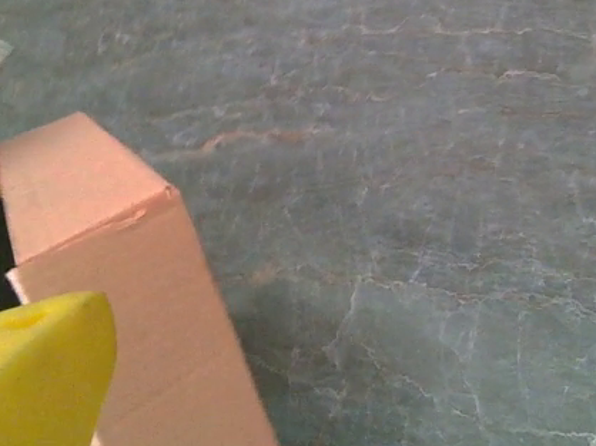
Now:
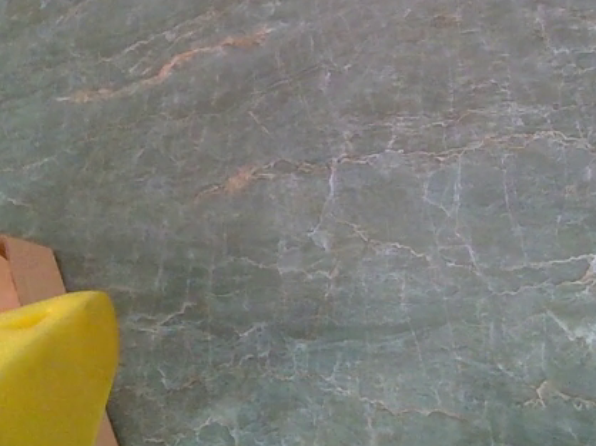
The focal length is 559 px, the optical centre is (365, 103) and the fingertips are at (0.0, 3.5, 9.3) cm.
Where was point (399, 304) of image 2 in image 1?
[400, 441]
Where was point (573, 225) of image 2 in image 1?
[579, 400]
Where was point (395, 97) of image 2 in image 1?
[426, 229]
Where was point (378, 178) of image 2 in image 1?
[398, 307]
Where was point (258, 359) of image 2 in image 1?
out of view
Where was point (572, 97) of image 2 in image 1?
[594, 269]
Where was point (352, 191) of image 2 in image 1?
[372, 314]
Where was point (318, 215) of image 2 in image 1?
[335, 331]
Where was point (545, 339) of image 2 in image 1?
out of view
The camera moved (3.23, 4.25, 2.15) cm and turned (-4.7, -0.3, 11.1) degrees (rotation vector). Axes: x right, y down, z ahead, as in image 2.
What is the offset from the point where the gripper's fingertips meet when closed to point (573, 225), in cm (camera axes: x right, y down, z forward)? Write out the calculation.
Match in image 1: (579, 400)
Lens distortion: small
Without the rotation = (579, 400) rotated by (4.7, 0.3, -11.1) degrees = (622, 300)
Parallax in y = 300 - 225 = 75 px
Pixels from centre = 300 - 103 = 197 px
Depth = (focal length * move down - pixels from centre * move ahead) / parallax = (559 * 4.25 - 197 * 2.15) / 75 = (2375.75 - 423.55) / 75 = 1952.2 / 75 = 26.0 cm
Right of the camera = (x - centre x) * depth / focal length = (573 - 365) * 26.0 / 559 = 9.7 cm
Down from the camera = (y - centre y) * depth / focal length = (225 - 103) * 26.0 / 559 = 5.7 cm
From the fingertips = (right, down, depth) - fingertips = (9.7, 5.7, 26.0) - (0.0, 3.5, 9.3) = (9.7, 2.2, 16.7) cm
Is that point where the fingertips would close? no
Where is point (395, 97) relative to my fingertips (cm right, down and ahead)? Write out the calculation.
Match in image 1: (426, 229)
Lens distortion: small
Without the rotation = (426, 229) rotated by (4.7, 0.3, -11.1) degrees = (447, 168)
Parallax in y = 168 - 97 = 71 px
Pixels from centre = 168 - 103 = 65 px
Depth = (focal length * move down - pixels from centre * move ahead) / parallax = (559 * 4.25 - 65 * 2.15) / 71 = (2375.75 - 139.75) / 71 = 2236 / 71 = 31.5 cm
Right of the camera = (x - centre x) * depth / focal length = (395 - 365) * 31.5 / 559 = 1.7 cm
Down from the camera = (y - centre y) * depth / focal length = (97 - 103) * 31.5 / 559 = -0.3 cm
From the fingertips = (right, down, depth) - fingertips = (1.7, -0.3, 31.5) - (0.0, 3.5, 9.3) = (1.7, -3.8, 22.2) cm
Is that point where the fingertips would close? no
